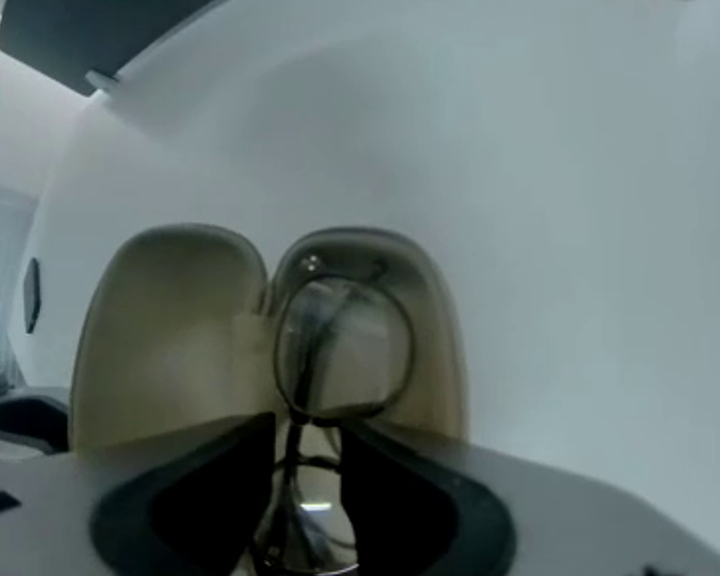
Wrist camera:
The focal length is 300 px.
range to pixel 516,430 - 0.098 m
camera range to pixel 96,273 - 0.230 m
pixel 44,181 farther than pixel 36,269 by - 0.137 m
distance between pixel 447,40 and pixel 133,64 - 0.515 m
